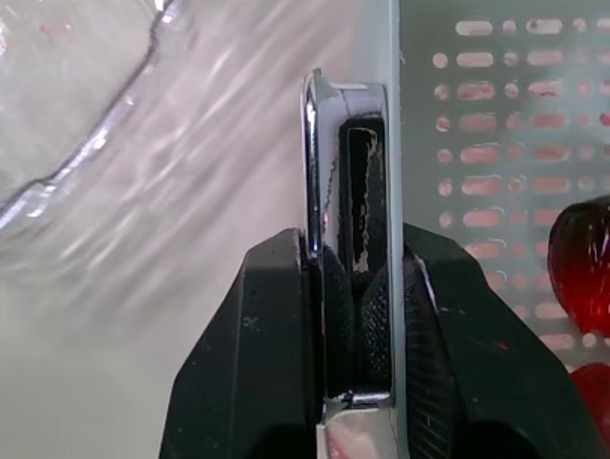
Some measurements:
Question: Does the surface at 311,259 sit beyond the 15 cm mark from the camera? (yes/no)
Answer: No.

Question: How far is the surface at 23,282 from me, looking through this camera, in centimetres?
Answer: About 22.8 cm.

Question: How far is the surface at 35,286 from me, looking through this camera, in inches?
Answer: About 9.0 in.

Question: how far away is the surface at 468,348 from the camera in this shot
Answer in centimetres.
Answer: About 6.4 cm.

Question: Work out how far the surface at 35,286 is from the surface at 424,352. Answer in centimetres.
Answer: About 19.9 cm.

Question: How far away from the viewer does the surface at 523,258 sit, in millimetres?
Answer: About 142 mm.

